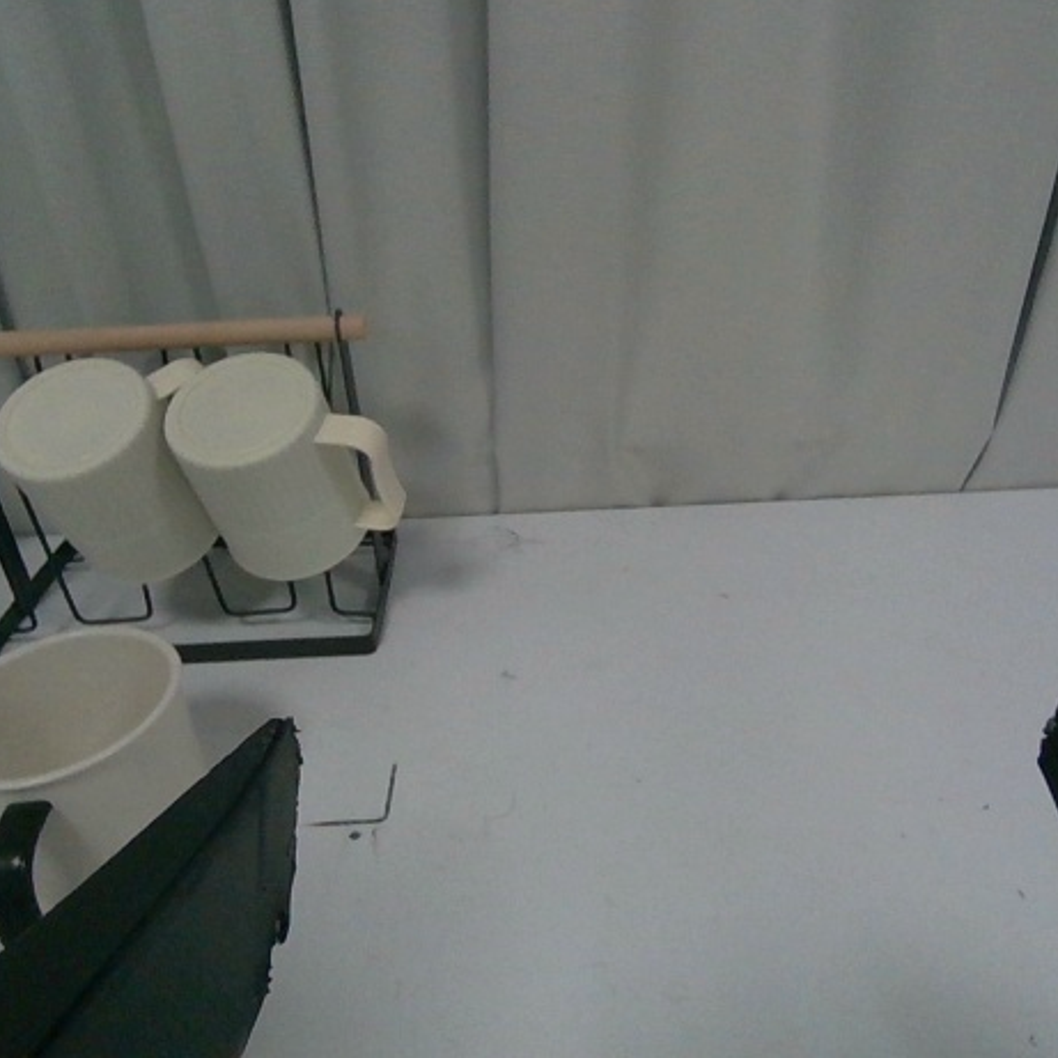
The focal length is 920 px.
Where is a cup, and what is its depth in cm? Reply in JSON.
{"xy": [262, 448], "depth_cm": 42.0}
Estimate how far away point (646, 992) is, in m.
0.345
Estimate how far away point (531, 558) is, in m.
0.603
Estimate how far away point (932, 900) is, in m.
0.376
